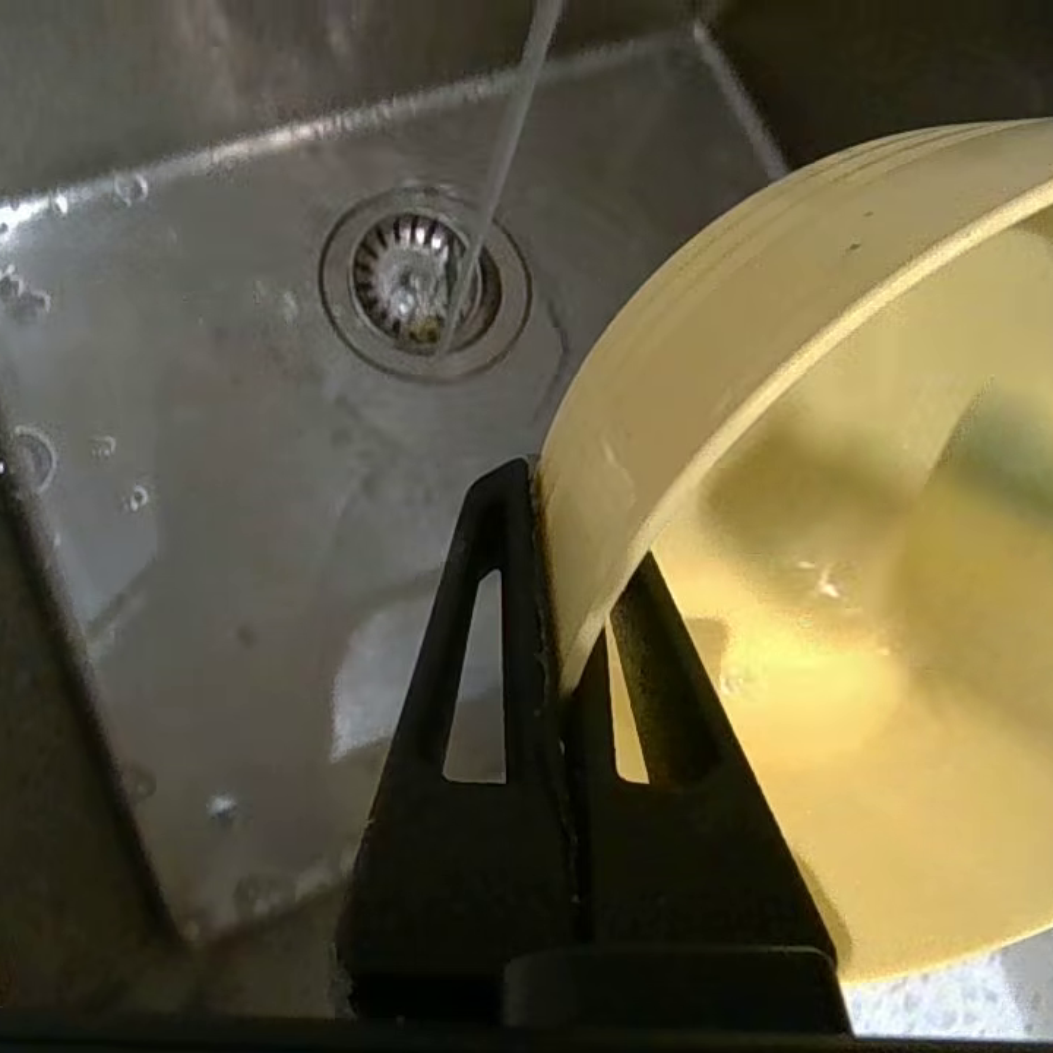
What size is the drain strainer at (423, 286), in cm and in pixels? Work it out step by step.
Actual span ≈ 11.8 cm
Opposite edges: (336, 228), (509, 344)
Apparent span = √((509 − 336)² + (344 − 228)²) = 208 px
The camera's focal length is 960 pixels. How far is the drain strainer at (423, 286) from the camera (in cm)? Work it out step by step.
Depth = focal length × actual span ÷ apparent span = 960 × 11.8 ÷ 208 = 54.5 cm
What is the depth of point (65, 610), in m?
0.46
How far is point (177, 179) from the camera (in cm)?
53.3
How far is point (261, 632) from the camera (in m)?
0.48
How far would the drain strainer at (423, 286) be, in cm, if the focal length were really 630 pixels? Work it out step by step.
Depth = focal length × actual span ÷ apparent span = 630 × 11.8 ÷ 208 = 35.7 cm
